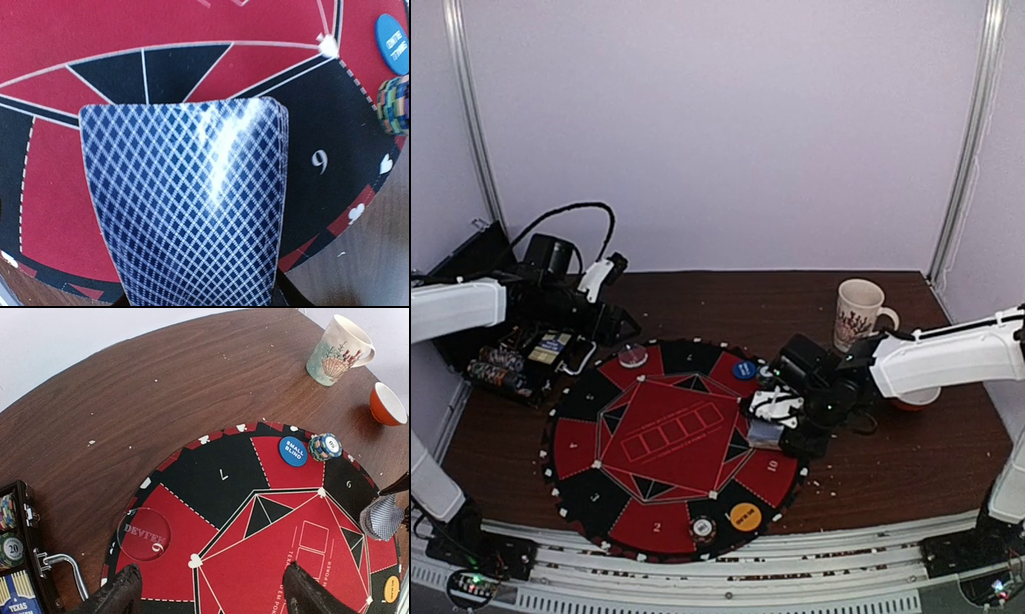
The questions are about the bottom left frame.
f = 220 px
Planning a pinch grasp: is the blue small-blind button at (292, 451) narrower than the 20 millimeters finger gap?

no

